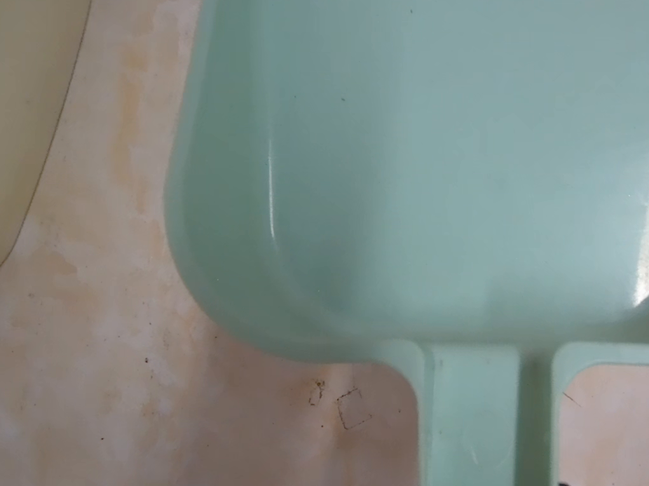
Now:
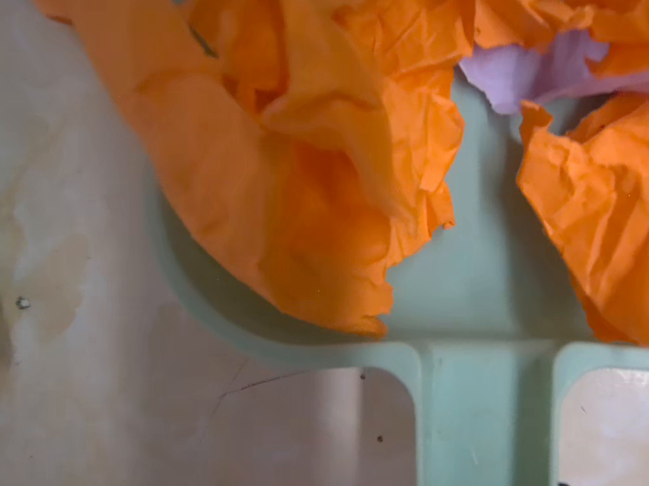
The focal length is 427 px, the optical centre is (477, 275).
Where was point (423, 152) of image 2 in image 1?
out of view
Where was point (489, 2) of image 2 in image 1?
out of view
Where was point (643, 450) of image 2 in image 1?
out of view
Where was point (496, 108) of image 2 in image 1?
out of view
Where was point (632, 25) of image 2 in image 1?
out of view
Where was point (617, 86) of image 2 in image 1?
out of view
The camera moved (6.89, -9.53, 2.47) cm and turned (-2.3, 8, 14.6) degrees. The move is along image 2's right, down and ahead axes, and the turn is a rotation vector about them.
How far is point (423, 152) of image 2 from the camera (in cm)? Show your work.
In image 1: out of view, so can't triangulate
Depth ≈ 9.4 cm
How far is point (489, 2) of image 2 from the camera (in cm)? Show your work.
In image 1: out of view, so can't triangulate
Depth ≈ 9.5 cm
